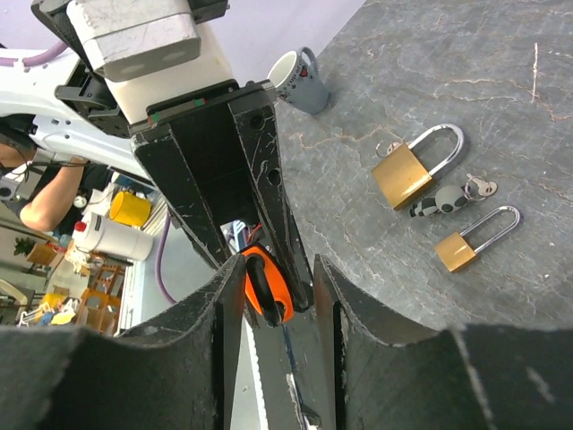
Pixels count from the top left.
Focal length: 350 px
Estimate the camera's range to the panda charm seen at (439, 201). Give it in mm.
Answer:
324 mm.
What depth does the camera see the spot at pixel (200, 114) at (mm)?
Answer:
174 mm.
I'd like to know which is nearer the camera: the small key seen at (481, 186) or the spot at pixel (249, 107).
Answer:
The spot at pixel (249, 107).
